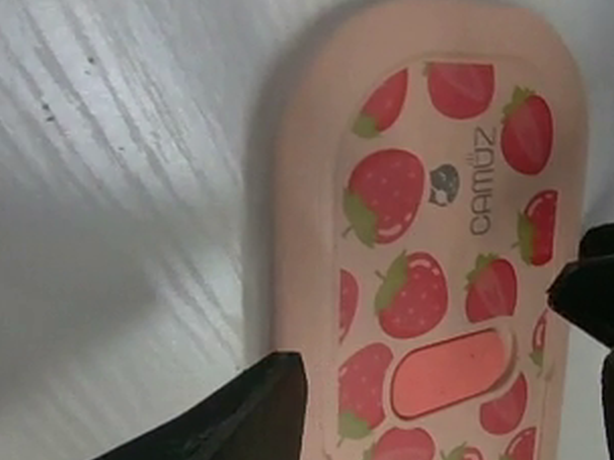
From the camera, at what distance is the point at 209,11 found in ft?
0.527

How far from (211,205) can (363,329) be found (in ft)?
0.154

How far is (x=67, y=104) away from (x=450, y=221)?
9.3 cm

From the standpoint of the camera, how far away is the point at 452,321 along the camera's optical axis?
0.204 meters

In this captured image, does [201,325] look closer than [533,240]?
Yes

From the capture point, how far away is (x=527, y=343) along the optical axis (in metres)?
0.222

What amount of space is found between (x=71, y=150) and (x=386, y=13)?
0.072m

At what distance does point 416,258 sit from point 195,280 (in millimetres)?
54

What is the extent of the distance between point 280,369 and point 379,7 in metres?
0.085

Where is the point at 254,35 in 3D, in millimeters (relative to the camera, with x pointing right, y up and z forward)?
(-10, 39, 166)

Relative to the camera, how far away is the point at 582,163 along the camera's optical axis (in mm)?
222

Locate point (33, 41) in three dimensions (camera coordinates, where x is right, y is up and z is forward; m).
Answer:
(-0.045, 0.032, 0.145)

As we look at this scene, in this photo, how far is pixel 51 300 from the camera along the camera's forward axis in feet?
0.509

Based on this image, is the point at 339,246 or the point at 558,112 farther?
the point at 558,112

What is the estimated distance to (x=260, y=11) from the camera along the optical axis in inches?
6.55

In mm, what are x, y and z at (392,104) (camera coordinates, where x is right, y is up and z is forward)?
(19, 28, 178)

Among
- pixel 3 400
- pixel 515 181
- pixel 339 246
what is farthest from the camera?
pixel 515 181

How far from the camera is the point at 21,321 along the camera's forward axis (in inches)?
6.03

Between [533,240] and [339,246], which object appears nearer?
[339,246]

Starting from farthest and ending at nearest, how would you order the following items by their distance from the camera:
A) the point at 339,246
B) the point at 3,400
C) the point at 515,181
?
the point at 515,181, the point at 339,246, the point at 3,400

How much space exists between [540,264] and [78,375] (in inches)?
4.94

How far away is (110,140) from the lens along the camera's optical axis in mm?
155

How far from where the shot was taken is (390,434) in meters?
0.199
